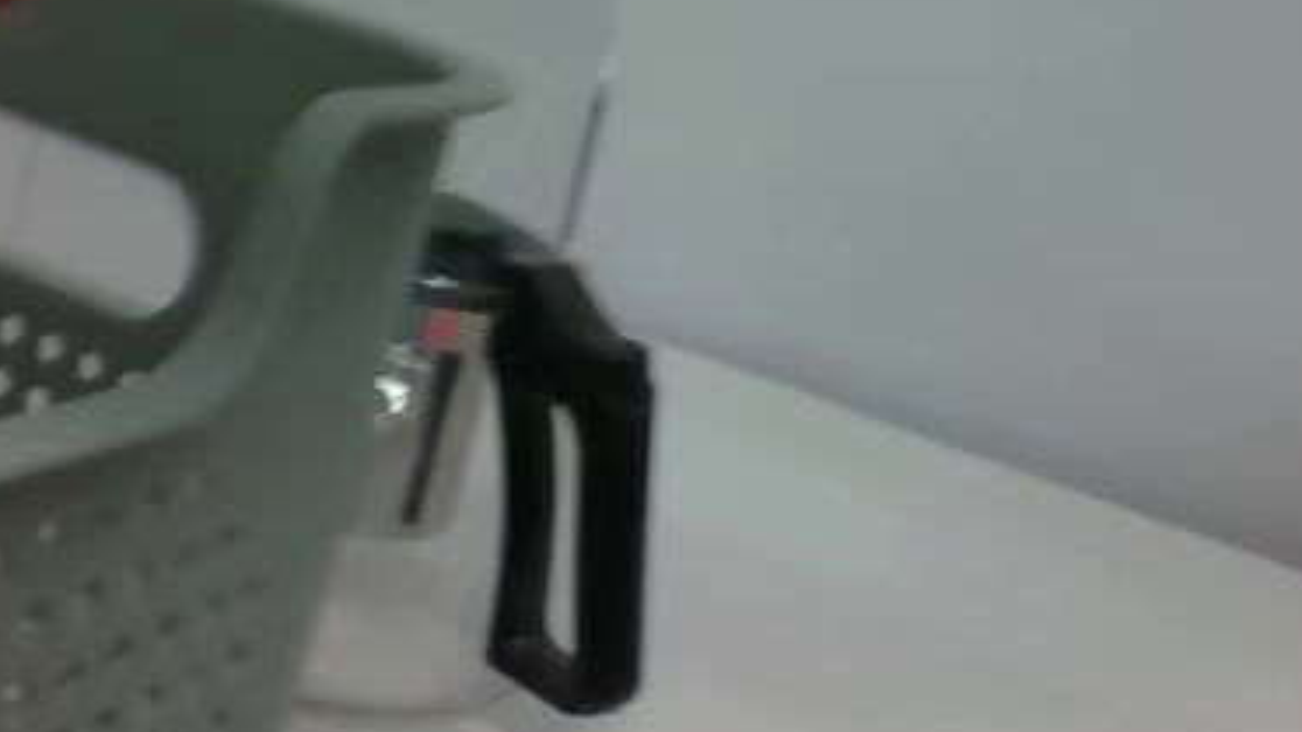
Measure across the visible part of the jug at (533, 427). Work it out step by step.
Physical size ≈ 12.2 cm
Opposite edges: (463, 709), (573, 270)
Size in the image = sqrt((573 - 463)^2 + (709 - 270)^2) = 453 px
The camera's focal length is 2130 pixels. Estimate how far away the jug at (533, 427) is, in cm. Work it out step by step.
Depth = focal length * physical size / size in the image = 2130 * 12.2 / 453 = 57.4 cm
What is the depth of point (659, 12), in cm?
96.2
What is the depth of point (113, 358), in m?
0.387
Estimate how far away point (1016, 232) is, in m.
0.911
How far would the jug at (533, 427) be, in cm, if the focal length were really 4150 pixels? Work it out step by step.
Depth = focal length * physical size / size in the image = 4150 * 12.2 / 453 = 111.8 cm
